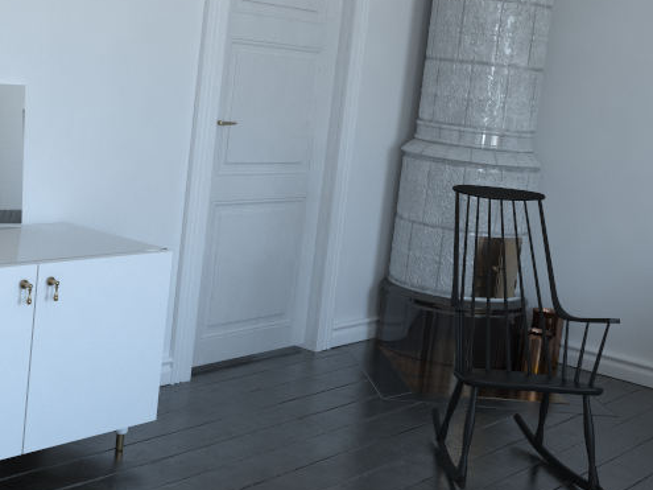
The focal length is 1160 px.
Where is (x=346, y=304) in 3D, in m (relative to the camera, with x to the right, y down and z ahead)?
(0.10, 0.30, 6.01)

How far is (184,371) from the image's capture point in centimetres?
502

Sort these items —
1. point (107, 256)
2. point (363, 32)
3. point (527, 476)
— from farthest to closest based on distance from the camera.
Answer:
point (363, 32) > point (527, 476) > point (107, 256)

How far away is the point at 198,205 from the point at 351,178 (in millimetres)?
1161

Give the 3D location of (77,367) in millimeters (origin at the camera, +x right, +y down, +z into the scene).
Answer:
(-811, 398, 3762)

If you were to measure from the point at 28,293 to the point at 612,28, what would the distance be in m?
3.59

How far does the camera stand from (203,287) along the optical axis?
16.9ft

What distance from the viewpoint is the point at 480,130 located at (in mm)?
5746

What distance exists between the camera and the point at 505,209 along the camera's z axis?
5805 mm

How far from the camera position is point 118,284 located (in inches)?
151

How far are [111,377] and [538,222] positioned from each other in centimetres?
303

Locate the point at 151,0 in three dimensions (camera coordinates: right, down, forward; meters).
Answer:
(-0.69, -0.95, 4.48)

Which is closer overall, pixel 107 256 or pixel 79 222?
pixel 107 256

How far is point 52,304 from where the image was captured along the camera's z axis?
3621 mm

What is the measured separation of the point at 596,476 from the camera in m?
4.21

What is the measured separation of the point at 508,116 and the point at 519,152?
197 millimetres

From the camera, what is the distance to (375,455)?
4.41 meters

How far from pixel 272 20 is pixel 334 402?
171cm

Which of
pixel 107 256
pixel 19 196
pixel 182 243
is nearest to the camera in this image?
pixel 107 256

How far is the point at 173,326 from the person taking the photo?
4945 mm

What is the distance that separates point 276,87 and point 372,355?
58.2 inches

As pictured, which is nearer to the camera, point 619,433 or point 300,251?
point 619,433

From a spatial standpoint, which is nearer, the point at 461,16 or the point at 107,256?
the point at 107,256
